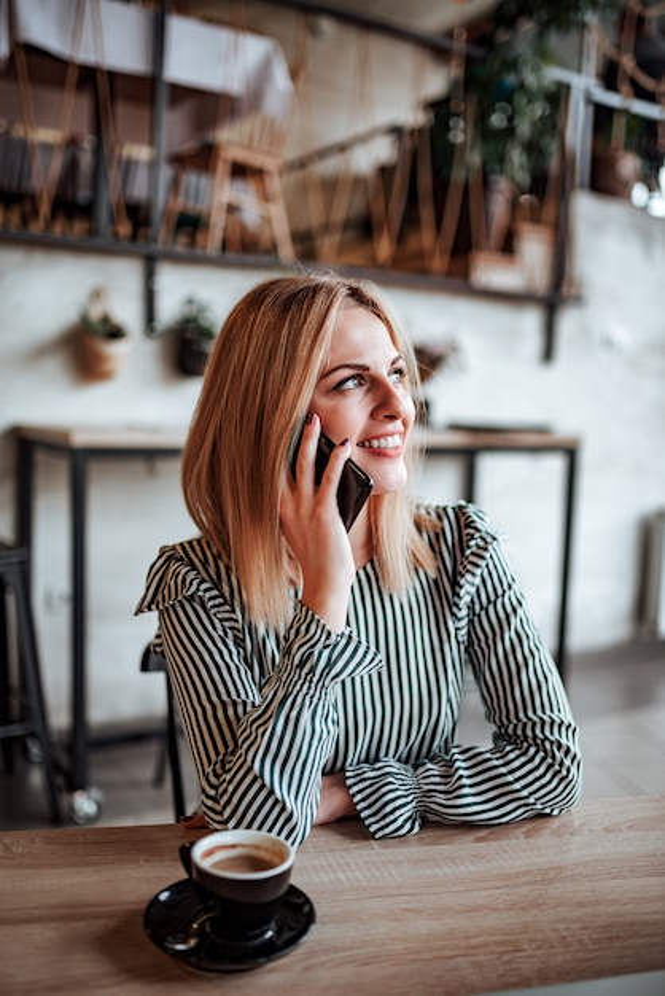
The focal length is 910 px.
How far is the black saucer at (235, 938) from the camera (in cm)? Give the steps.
Endpoints: (143, 919), (310, 930)
Actual size ~ 13.2 cm
Apparent size = sqrt((310 - 143)**2 + (930 - 919)**2) = 167 px
Depth = focal length * actual size / apparent size = 910 * 13.2 / 167 = 71.9 cm
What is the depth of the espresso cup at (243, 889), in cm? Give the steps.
Endpoints: (180, 858), (294, 858)
Actual size ~ 8.9 cm
Apparent size = 294 - 180 = 114 px
Depth = focal length * actual size / apparent size = 910 * 8.9 / 114 = 71.0 cm
